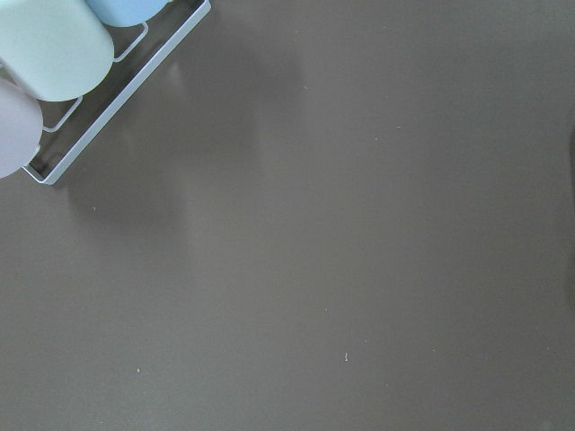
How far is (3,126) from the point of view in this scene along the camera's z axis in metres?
0.273

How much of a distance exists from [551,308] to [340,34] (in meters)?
0.299

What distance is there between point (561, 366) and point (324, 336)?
0.660 feet

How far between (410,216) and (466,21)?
0.180 m

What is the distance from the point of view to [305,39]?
0.375 metres

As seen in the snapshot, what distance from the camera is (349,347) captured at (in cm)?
36.1

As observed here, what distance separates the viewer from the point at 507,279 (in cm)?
35.6

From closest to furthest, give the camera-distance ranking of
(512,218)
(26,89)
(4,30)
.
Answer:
(4,30), (26,89), (512,218)

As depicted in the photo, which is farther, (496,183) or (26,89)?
(496,183)

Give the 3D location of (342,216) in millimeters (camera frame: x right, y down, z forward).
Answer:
(48, -1, 366)

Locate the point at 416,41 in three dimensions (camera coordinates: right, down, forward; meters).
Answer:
(0.114, -0.156, 0.369)

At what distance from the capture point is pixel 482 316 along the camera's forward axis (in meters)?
0.356

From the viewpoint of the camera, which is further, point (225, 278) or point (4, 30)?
point (225, 278)

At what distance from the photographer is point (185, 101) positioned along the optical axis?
378 mm

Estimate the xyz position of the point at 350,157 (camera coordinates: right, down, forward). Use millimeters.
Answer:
(55, -53, 368)

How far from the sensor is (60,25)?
0.840 ft

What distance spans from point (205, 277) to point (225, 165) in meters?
0.102

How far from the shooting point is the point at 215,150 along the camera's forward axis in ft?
1.230

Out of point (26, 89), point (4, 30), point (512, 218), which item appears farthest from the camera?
point (512, 218)

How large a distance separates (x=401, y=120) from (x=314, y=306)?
0.590 ft

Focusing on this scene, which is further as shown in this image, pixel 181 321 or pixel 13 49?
pixel 181 321

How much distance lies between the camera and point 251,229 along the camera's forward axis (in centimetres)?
37.0

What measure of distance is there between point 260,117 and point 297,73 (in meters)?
0.051
